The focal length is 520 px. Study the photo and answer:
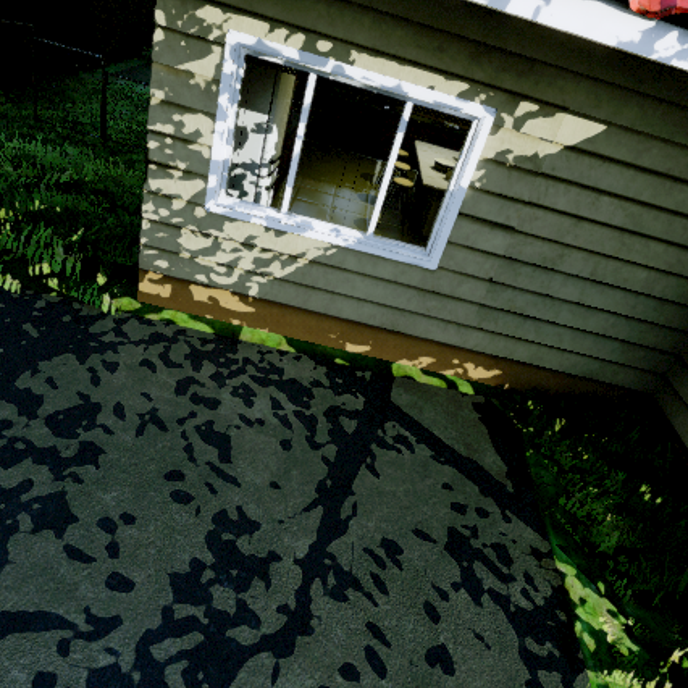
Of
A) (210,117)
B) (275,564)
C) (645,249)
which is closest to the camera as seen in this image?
(275,564)

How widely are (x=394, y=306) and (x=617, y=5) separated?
2.75m

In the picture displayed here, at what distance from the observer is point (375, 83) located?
353 cm

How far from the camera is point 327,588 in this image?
321 centimetres

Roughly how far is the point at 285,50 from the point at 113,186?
11.6ft

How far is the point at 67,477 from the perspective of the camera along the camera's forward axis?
335cm

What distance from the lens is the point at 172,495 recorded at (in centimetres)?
342

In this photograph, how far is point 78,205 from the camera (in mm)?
5588

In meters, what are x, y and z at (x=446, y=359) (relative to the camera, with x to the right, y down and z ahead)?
(1.00, 0.12, 4.99)

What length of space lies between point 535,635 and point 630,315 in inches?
108

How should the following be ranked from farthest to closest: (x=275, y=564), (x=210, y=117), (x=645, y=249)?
(x=645, y=249)
(x=210, y=117)
(x=275, y=564)

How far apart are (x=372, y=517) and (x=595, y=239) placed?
2807 millimetres

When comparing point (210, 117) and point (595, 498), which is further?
point (595, 498)

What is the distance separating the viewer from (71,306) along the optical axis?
4.51 m

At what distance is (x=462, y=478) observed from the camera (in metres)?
4.08

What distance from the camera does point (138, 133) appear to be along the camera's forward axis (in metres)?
7.95

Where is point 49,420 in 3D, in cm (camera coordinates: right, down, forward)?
(-194, 48, 362)

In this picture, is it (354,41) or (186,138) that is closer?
(354,41)

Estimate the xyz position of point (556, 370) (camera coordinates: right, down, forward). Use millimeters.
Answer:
(2068, 233, 4979)

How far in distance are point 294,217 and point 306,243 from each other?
241 millimetres

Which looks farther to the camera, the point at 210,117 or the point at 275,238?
the point at 275,238

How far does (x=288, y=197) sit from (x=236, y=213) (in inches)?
17.8

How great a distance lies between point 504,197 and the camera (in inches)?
156
